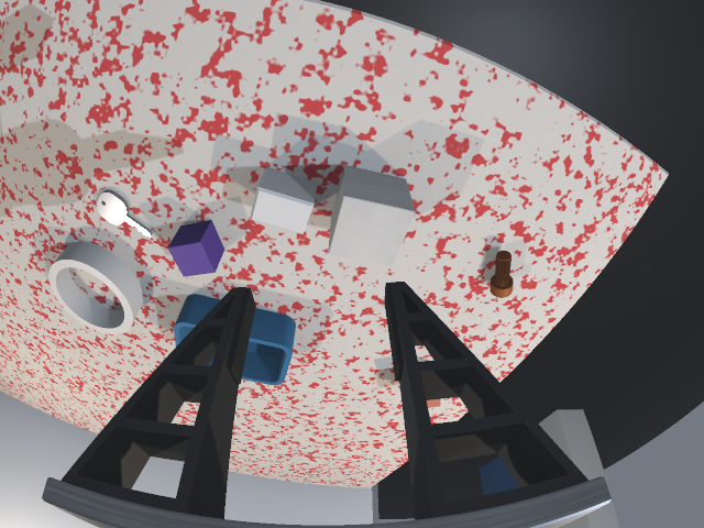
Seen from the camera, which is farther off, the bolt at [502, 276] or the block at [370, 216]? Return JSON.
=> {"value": "bolt"}
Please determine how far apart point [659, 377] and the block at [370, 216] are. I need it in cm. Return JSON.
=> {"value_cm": 274.6}
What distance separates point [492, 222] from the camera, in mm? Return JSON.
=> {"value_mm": 239}
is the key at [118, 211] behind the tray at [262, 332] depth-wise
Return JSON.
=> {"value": false}
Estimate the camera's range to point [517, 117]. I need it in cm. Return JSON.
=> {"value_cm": 18.9}
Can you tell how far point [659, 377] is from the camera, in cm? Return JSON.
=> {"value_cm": 174.3}
